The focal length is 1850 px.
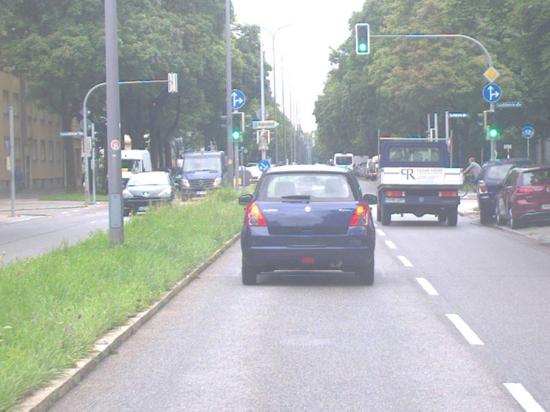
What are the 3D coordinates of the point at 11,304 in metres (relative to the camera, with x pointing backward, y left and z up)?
(-14.32, 2.03, -0.75)

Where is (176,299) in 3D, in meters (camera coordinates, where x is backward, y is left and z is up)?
(-19.12, 1.01, -0.95)

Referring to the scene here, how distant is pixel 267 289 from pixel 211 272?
2196 millimetres

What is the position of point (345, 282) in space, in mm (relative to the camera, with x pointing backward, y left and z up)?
(-23711, -900, -983)

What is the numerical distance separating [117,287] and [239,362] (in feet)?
11.8

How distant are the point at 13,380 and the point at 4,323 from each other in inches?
107

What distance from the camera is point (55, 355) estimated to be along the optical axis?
1184 centimetres

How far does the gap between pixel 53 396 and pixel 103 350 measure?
2266 millimetres

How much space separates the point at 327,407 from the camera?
11.7 m

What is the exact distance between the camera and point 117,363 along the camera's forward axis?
1380 centimetres

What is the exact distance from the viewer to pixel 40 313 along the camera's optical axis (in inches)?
537

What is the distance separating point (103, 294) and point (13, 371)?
611cm

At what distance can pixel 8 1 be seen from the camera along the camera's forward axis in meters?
47.0

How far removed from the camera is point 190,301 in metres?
20.2

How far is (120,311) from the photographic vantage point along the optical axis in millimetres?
15420

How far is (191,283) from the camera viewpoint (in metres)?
21.4

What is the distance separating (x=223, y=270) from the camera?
85.4 ft
